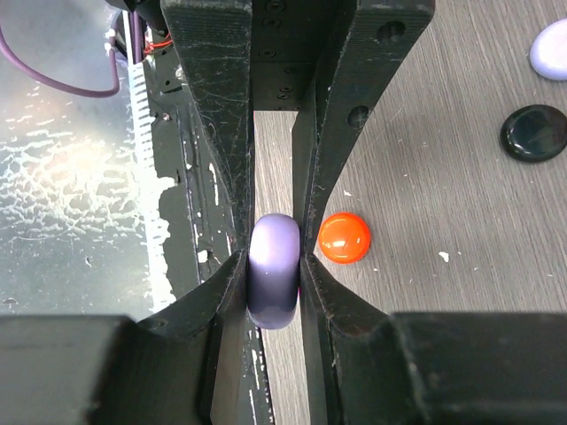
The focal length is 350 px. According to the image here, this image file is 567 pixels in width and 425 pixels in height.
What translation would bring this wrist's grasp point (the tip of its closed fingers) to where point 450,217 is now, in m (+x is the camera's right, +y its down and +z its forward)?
(0.159, -0.017, 0.167)

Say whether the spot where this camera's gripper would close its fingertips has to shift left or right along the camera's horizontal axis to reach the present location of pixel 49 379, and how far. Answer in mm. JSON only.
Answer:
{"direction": "left", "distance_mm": 18}

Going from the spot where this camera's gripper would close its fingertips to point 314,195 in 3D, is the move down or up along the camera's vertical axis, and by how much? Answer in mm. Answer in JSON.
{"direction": "up", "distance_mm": 27}

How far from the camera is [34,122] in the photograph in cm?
49.7

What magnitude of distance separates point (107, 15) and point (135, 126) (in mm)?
170

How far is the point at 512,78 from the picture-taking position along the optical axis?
1.007 ft

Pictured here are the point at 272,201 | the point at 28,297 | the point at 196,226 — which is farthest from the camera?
the point at 28,297

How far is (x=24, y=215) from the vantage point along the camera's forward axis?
19.32 inches

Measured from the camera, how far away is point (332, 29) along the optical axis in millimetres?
109

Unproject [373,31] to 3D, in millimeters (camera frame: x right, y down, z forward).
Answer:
(25, -50, 93)

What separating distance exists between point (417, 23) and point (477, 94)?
274 millimetres

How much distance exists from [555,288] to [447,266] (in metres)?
0.083

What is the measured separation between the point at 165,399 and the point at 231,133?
0.091m

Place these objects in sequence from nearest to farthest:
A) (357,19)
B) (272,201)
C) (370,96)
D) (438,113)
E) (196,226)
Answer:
(357,19) < (370,96) < (438,113) < (272,201) < (196,226)

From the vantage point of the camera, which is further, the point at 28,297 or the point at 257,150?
the point at 28,297

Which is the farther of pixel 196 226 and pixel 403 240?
pixel 196 226

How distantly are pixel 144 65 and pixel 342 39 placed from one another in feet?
1.353

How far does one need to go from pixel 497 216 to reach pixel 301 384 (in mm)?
244

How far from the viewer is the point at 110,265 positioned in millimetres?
436

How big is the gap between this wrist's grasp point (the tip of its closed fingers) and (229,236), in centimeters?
24.3

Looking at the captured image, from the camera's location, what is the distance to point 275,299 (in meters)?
0.130

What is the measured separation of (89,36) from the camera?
47.6 cm

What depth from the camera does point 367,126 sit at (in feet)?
1.137

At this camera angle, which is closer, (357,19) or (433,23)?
(357,19)

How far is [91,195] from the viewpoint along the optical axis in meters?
0.453

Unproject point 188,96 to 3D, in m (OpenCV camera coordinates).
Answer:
(-0.108, -0.144, 0.414)

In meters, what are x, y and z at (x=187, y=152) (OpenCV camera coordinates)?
(-0.108, -0.075, 0.411)
